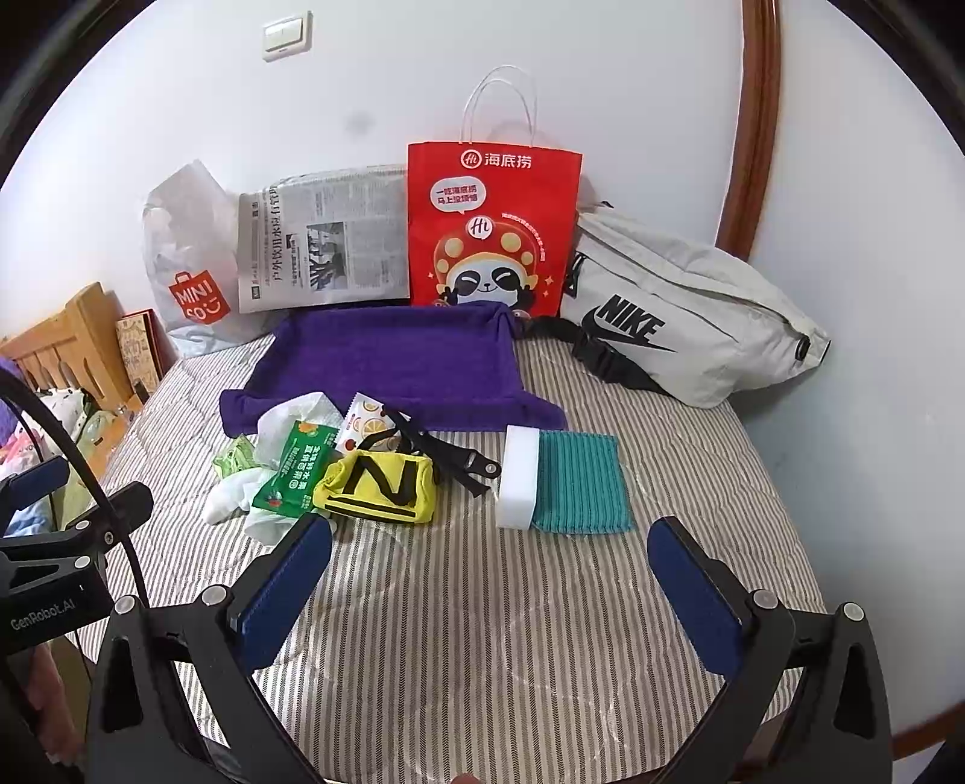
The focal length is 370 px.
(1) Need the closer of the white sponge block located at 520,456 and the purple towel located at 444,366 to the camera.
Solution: Going with the white sponge block.
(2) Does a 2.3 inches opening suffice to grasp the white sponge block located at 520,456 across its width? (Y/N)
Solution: Y
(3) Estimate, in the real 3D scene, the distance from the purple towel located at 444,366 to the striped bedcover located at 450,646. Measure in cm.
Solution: I get 33.4 centimeters.
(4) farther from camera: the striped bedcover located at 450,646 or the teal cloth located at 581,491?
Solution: The teal cloth is the farther one.
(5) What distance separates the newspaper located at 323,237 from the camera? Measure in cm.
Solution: 45.7 centimeters, roughly.
